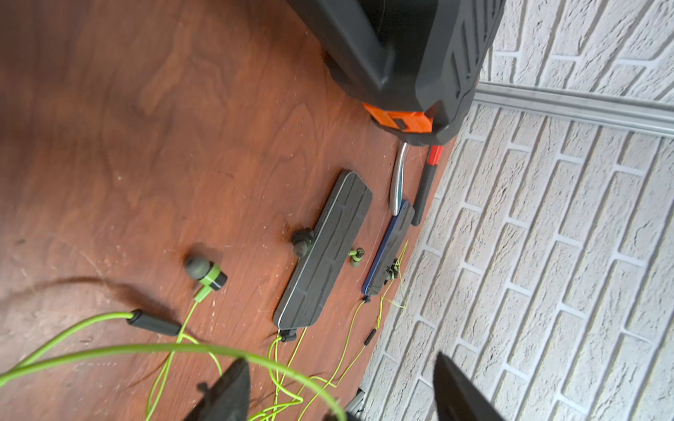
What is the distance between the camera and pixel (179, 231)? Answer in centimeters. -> 14.6
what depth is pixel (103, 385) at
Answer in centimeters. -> 14.0
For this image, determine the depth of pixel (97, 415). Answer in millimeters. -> 143
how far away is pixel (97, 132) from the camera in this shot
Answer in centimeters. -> 10.7
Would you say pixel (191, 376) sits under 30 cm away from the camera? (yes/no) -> yes
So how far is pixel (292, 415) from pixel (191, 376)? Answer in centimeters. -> 21.0
